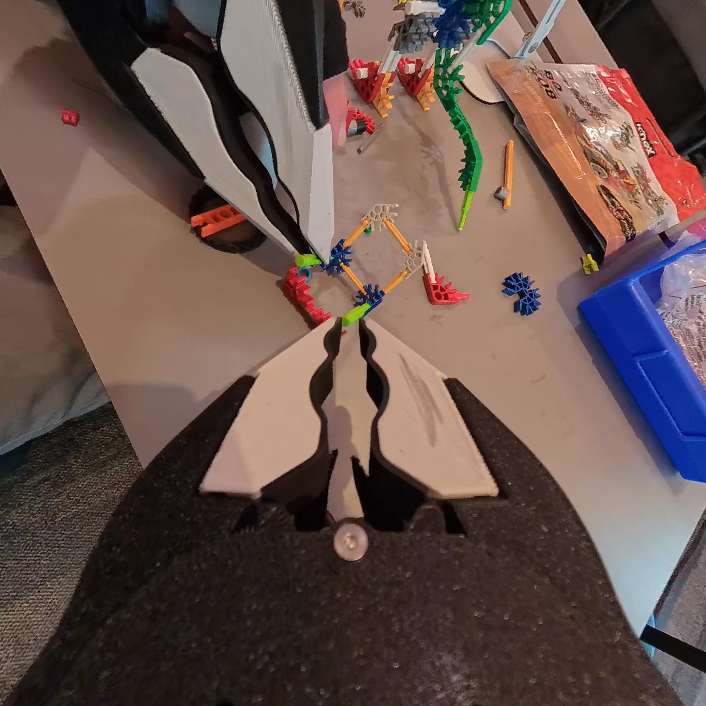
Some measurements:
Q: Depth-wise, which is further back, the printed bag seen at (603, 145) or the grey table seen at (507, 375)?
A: printed bag
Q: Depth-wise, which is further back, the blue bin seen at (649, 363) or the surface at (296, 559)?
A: blue bin seen at (649, 363)
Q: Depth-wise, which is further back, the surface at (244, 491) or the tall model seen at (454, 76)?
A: tall model seen at (454, 76)
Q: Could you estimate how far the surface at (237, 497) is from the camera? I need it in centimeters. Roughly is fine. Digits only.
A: 6
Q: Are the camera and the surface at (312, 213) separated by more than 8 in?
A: no
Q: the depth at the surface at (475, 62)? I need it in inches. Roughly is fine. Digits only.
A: 12
